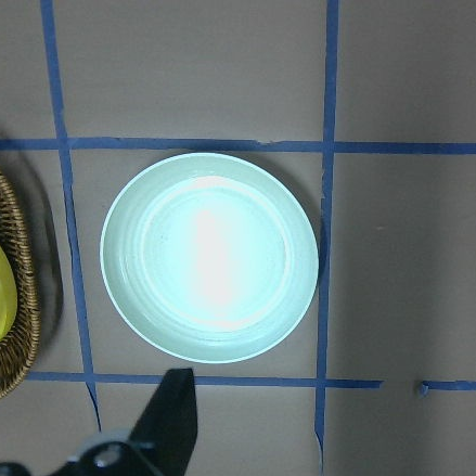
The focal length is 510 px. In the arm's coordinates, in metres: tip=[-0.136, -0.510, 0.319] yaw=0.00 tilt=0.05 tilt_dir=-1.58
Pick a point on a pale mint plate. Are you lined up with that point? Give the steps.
Pale mint plate: pixel (209, 256)
Where the gripper would land: (330, 211)
Gap right in the picture ≈ -0.113 m
Gap up in the picture ≈ -0.038 m
Picture right, in the arm's axes = (cos(yaw), sin(yaw)) = (cos(0.00), sin(0.00)) = (1.000, 0.000)
Picture up, in the arm's axes = (-sin(yaw), cos(yaw)) = (0.000, 1.000)
Move = gap right × picture right + gap up × picture up = -0.113 × (1.000, 0.000) + (-0.038) × (0.000, 1.000) = (-0.113, -0.038) m
Target = tip + move = (-0.136, -0.510) + (-0.113, -0.038) = (-0.249, -0.548) m
Length of the move = √((-0.113)² + (-0.038)²) = 0.119 m
Lined up (within 0.02 m)? 0.119 ≥ 0.02, so no
